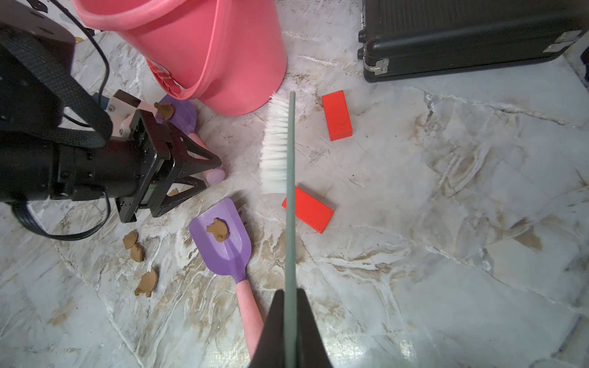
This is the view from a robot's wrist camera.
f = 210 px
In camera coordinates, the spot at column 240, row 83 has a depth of 26.6cm.
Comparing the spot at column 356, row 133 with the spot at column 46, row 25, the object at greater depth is the spot at column 356, row 133.
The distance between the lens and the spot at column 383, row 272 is 22.8cm.
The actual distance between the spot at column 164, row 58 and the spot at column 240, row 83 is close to 8.3cm.
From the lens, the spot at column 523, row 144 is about 22.4cm away.
